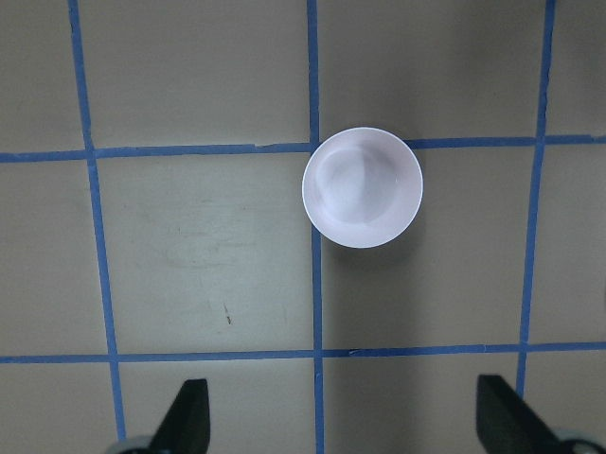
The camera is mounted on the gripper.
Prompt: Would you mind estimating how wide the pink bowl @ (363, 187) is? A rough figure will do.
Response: 12 cm

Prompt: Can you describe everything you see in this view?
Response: I see a pale, slightly pinkish round bowl or plate on a greyish surface divided into a grid by blue lines. The dark tips of what look like my gripper's fingers show at the bottom left and bottom right. There is a small dark mark on the surface to the lower left of the dish, and the rest is mostly clear.

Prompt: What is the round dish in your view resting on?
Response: The tiled surface

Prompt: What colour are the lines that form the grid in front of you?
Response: The grid lines are blue.

